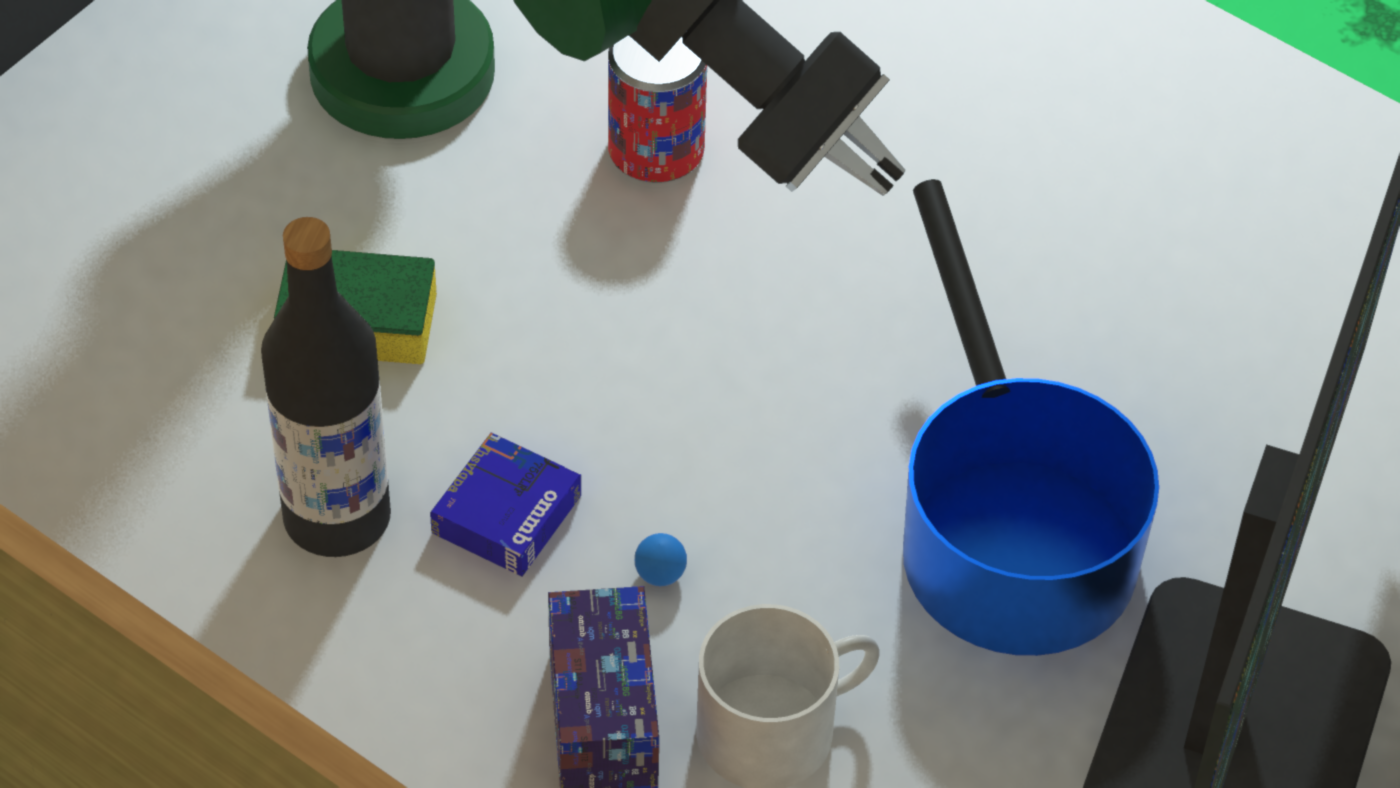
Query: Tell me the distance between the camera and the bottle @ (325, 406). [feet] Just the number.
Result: 7.3
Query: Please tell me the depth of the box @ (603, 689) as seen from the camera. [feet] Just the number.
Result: 7.2
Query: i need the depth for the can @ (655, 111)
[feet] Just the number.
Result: 8.2
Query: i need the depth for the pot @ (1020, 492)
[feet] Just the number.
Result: 7.9
